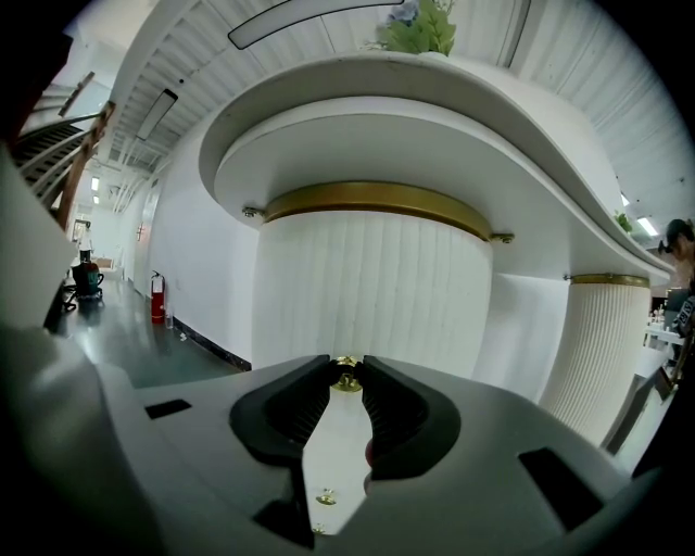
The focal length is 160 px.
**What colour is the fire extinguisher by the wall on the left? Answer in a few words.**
Red

**closest to cam between the spot at pixel (256, 202) and the spot at pixel (397, 355)?**
the spot at pixel (397, 355)

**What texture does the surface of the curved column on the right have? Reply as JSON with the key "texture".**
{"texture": "vertical ribs"}

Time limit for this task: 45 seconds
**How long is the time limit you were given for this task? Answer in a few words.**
45 seconds

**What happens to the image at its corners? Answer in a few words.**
They go black

**Which one is farther, camera-wise: the small gold knob located at (345, 380) or the spot at pixel (488, 206)?**
the spot at pixel (488, 206)

